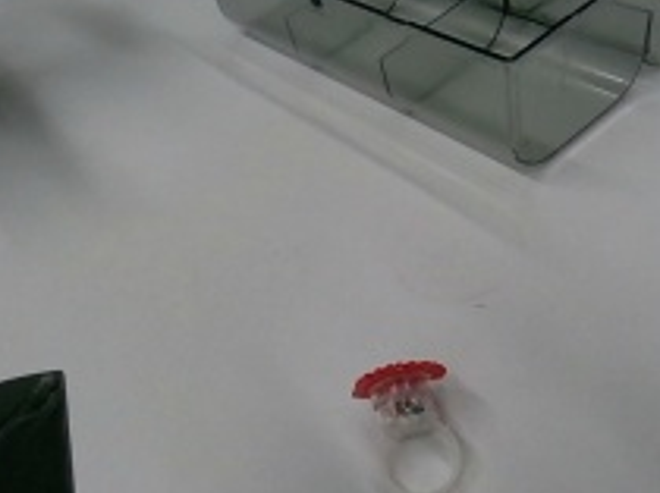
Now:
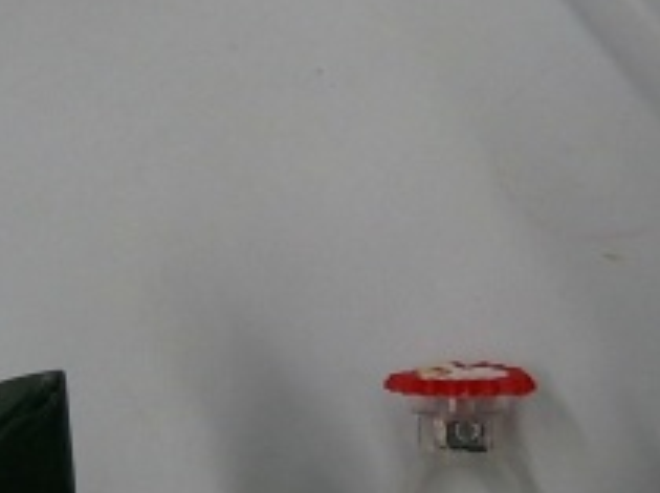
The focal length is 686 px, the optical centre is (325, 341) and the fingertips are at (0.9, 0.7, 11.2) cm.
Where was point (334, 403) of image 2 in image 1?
[319, 424]
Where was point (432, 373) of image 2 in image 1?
[379, 369]
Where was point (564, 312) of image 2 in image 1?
[457, 338]
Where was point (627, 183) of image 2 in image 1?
[478, 266]
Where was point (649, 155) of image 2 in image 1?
[486, 250]
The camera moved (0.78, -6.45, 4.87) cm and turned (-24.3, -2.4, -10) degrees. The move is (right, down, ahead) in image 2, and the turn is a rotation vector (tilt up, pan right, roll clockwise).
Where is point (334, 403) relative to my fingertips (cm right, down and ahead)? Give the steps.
Match in image 1: (319, 424)
Lens distortion: small
Corrected for the turn = (319, 424) rotated by (24.3, 2.4, 10) degrees = (360, 128)
Parallax in y = 128 - 403 = -275 px
Pixels from centre = 128 - 341 = -213 px
Depth = (focal length × move down - pixels from centre × move ahead) / parallax = (686 × (-6.45) - (-213) × 4.87) / (-275) = (-4424.7 - (-1037.31)) / (-275) = -3387.39 / (-275) = 12.3 cm
Right of the camera = (x - centre x) × depth / focal length = (334 - 325) × 12.3 / 686 = 0.2 cm
Down from the camera = (y - centre y) × depth / focal length = (403 - 341) × 12.3 / 686 = 1.1 cm
From the fingertips = (right, down, depth) - fingertips = (0.2, 1.1, 12.3) - (0.9, 0.7, 11.2) = (-0.7, 0.4, 1.1) cm
Is that point where the fingertips would close? maybe
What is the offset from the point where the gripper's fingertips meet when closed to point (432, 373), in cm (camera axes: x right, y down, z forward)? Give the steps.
Match in image 1: (379, 369)
Lens distortion: small
Corrected for the turn = (379, 369) rotated by (24.3, 2.4, 10) degrees = (434, 78)
Parallax in y = 78 - 373 = -295 px
Pixels from centre = 78 - 341 = -263 px
Depth = (focal length × move down - pixels from centre × move ahead) / parallax = (686 × (-6.45) - (-263) × 4.87) / (-295) = (-4424.7 - (-1280.81)) / (-295) = -3143.89 / (-295) = 10.7 cm
Right of the camera = (x - centre x) × depth / focal length = (432 - 325) × 10.7 / 686 = 1.7 cm
Down from the camera = (y - centre y) × depth / focal length = (373 - 341) × 10.7 / 686 = 0.5 cm
From the fingertips = (right, down, depth) - fingertips = (1.7, 0.5, 10.7) - (0.9, 0.7, 11.2) = (0.8, -0.2, -0.5) cm
Is that point where the fingertips would close? yes
